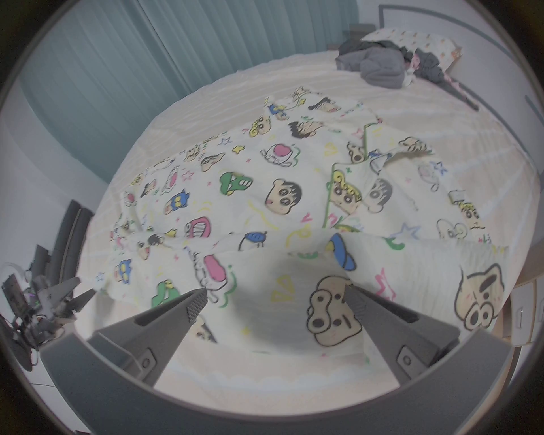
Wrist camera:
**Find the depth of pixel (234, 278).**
~12.1 cm

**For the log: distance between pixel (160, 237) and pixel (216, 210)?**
~8.1 cm

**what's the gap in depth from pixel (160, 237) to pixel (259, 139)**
~6.8 cm

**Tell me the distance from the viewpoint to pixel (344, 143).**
~16.7 cm

